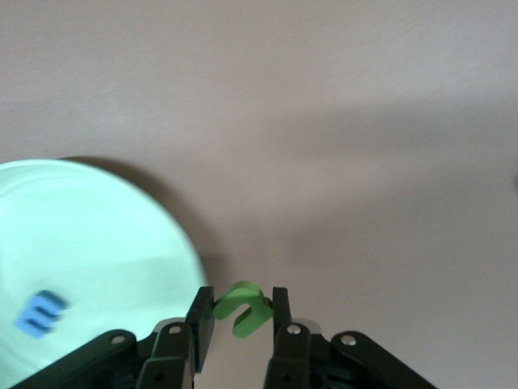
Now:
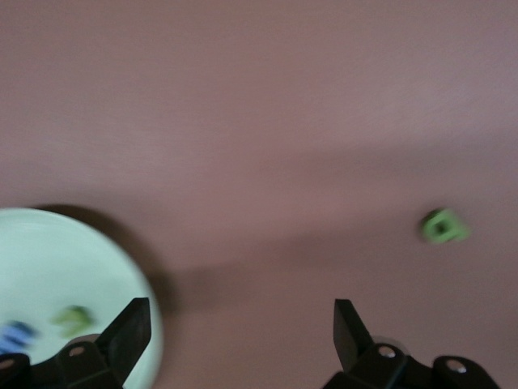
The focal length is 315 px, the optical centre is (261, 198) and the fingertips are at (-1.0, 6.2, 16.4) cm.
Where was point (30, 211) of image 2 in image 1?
[65, 164]
